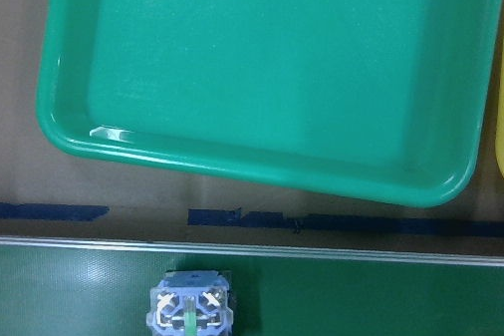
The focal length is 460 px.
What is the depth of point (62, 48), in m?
0.264
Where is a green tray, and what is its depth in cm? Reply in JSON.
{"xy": [323, 75], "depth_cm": 28.1}
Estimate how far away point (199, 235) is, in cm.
28.7
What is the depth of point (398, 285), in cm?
22.1
